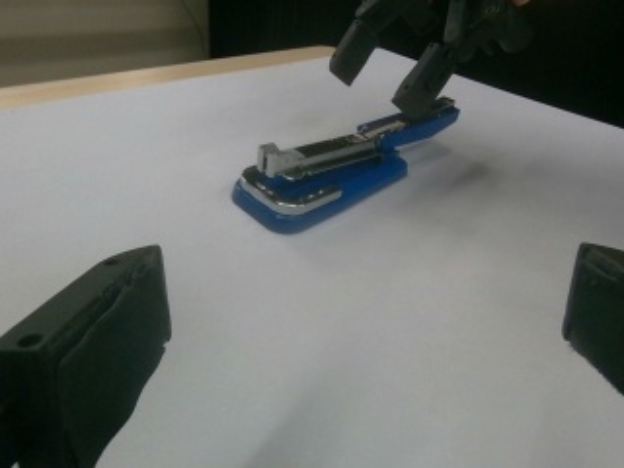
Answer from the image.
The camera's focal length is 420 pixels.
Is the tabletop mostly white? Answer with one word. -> Yes
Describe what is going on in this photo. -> A blue stapler with its top cover swung open lies on a white tabletop. Another dark robotic gripper reaches in from the top, close to the open cover, and two dark gripper fingers show at the left and right edges in the foreground.
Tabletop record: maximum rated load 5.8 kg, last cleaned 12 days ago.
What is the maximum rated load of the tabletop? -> The tabletop's maximum rated load is 5.8 kg.
From the camera's point of view, is the stapler at <328, 180> more than 6.1 in away? Answer yes or no. -> Yes.
The spot at <490, 123> is how far from the camera (inches)? No need to be exact. -> ~18 in.
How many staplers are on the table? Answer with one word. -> One
